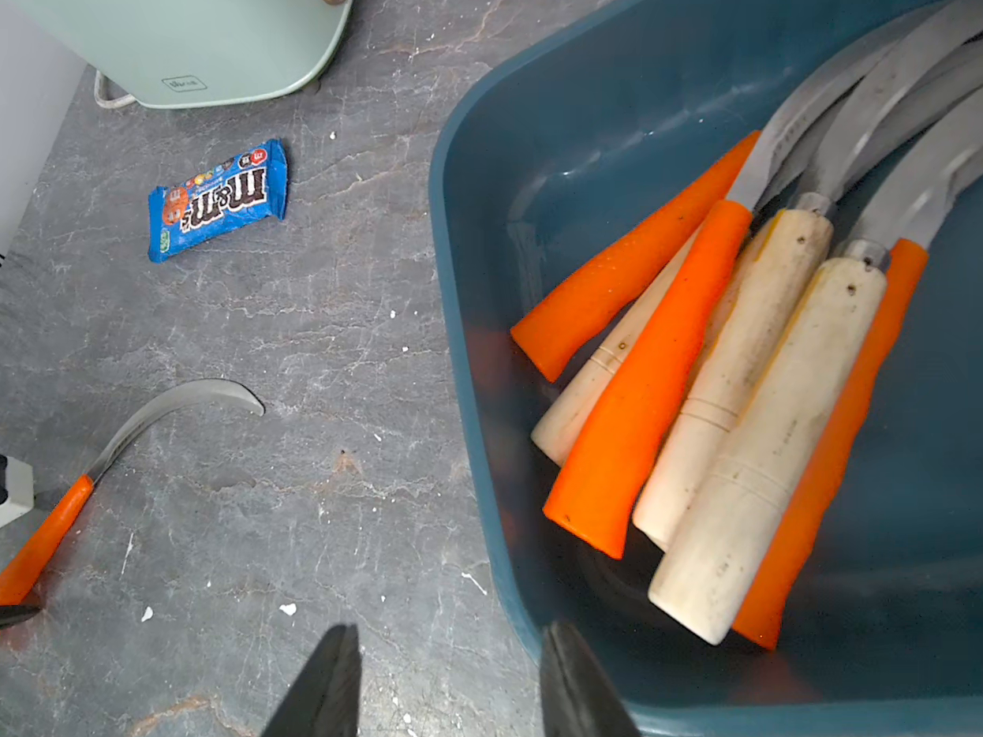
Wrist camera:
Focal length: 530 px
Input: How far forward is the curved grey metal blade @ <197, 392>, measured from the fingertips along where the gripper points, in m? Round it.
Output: about 0.26 meters
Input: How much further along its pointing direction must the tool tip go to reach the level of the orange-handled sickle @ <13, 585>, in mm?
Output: about 209 millimeters
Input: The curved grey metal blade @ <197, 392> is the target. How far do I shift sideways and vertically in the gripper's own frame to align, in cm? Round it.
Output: left by 18 centimeters and down by 10 centimeters
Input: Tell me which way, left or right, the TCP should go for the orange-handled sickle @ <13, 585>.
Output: left
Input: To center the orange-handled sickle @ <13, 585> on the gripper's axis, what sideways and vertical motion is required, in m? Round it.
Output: left by 0.32 meters and down by 0.23 meters
